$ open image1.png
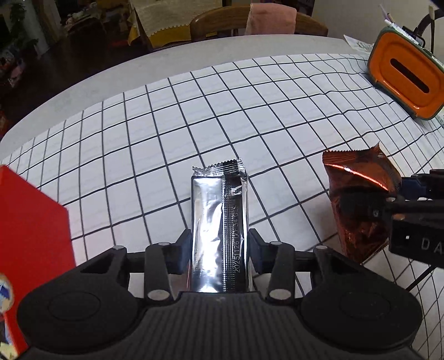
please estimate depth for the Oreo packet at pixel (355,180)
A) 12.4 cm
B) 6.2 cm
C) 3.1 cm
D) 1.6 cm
A
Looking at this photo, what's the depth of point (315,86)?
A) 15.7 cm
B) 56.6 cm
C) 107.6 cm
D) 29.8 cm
D
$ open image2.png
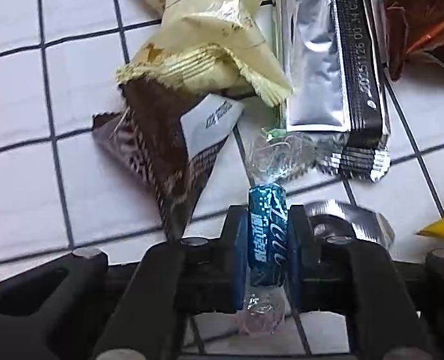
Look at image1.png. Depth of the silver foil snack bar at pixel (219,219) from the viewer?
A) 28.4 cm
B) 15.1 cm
B
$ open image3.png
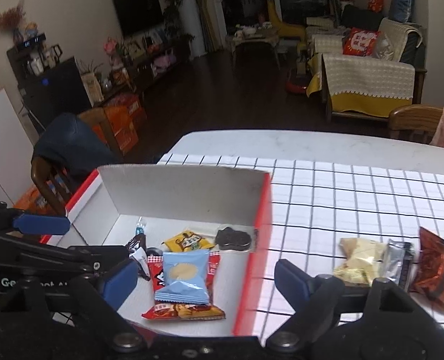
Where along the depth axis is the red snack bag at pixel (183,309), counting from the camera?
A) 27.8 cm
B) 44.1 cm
A
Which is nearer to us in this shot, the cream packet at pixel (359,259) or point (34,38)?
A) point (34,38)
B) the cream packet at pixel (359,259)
B
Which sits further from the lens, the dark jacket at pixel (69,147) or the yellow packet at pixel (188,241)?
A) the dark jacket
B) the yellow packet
A
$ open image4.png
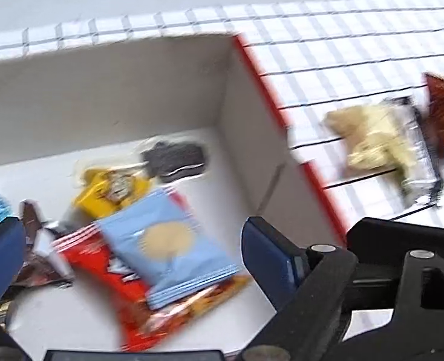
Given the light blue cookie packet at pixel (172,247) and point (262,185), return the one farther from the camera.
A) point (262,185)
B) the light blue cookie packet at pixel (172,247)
A
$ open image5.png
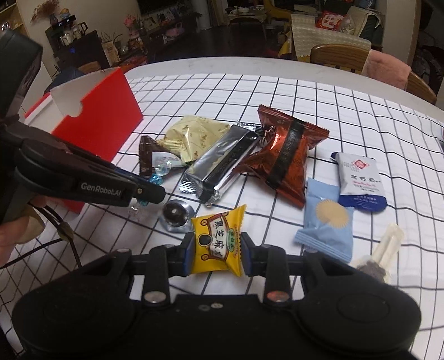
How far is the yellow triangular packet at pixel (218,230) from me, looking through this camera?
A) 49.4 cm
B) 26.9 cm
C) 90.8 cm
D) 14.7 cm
D
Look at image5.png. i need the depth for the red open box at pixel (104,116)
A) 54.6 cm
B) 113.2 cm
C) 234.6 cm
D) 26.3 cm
D
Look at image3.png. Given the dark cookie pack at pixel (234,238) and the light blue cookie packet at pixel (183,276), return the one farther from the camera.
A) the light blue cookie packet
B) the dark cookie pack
B
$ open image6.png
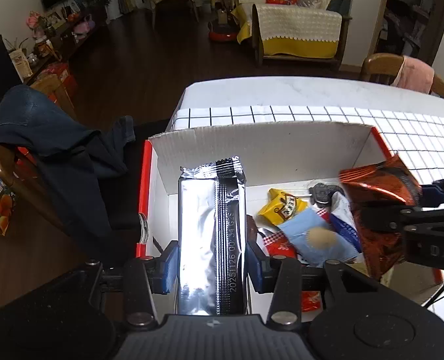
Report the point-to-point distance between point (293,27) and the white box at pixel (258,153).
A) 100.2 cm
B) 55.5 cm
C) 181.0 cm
C
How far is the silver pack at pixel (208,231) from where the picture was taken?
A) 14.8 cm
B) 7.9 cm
A
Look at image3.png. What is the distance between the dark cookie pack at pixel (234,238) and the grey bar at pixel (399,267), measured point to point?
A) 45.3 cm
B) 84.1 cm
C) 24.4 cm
C
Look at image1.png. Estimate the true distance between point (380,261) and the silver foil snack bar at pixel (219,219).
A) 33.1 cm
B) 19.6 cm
B
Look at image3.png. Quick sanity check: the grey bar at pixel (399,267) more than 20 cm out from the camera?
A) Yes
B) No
A
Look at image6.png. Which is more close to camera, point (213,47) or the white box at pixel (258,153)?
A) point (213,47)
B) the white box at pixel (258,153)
B
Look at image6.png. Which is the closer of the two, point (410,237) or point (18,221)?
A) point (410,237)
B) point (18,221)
A
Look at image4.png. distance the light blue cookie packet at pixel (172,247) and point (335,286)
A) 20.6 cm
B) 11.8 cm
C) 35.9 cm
A
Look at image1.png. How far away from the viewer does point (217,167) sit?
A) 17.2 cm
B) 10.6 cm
A
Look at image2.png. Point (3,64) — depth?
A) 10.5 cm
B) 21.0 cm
B
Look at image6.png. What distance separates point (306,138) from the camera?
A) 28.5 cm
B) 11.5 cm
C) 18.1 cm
A
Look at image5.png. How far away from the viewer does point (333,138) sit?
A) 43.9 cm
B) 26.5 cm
B
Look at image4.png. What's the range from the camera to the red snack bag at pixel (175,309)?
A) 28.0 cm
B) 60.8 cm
A
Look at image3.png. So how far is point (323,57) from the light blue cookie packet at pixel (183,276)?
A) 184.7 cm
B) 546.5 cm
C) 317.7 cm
A
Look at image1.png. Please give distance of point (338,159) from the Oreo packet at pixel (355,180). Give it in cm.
2.0 cm
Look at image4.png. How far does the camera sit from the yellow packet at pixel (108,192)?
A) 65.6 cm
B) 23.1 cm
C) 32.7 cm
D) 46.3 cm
C
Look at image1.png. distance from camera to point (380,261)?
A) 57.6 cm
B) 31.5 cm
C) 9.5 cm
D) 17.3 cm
D
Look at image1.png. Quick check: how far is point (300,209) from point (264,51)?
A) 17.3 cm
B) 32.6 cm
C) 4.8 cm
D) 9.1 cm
B
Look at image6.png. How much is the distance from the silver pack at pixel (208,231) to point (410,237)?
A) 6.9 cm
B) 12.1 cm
B
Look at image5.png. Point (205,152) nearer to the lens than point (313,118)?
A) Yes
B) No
A
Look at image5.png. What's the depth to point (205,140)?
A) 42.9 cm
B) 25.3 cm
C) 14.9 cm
B
